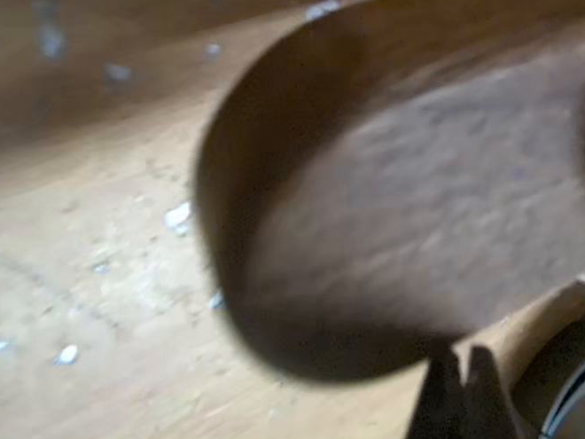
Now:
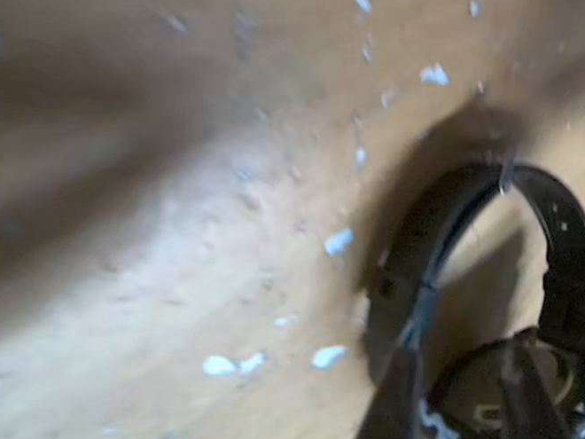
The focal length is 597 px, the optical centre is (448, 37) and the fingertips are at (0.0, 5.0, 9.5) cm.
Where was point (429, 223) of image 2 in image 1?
[552, 374]
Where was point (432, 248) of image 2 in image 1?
[552, 402]
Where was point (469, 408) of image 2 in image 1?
out of view
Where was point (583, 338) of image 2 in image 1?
out of view
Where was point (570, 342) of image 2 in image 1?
out of view
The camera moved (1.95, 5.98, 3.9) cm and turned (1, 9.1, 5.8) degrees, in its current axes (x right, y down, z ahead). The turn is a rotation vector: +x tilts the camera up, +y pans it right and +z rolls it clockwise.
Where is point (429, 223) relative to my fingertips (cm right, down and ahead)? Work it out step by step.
In image 1: (552, 374)
Lens distortion: small, but non-square pixels can throw off triangulation
Depth by eye ≈ 16.3 cm
Right of the camera ≈ -0.5 cm
Down from the camera ≈ 4.8 cm
Offset = (right, down, depth) - fingertips = (-0.5, 4.8, 16.3) - (0.0, 5.0, 9.5) = (-0.5, -0.2, 6.8) cm
Is that point where the fingertips would close? no
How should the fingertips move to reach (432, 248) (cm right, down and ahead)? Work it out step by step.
In image 1: (552, 402)
Lens distortion: small, but non-square pixels can throw off triangulation
Depth by eye ≈ 15.8 cm
Right of the camera ≈ -0.4 cm
Down from the camera ≈ 5.2 cm
Offset = (right, down, depth) - fingertips = (-0.4, 5.2, 15.8) - (0.0, 5.0, 9.5) = (-0.4, 0.2, 6.3) cm
Is that point where the fingertips would close? no
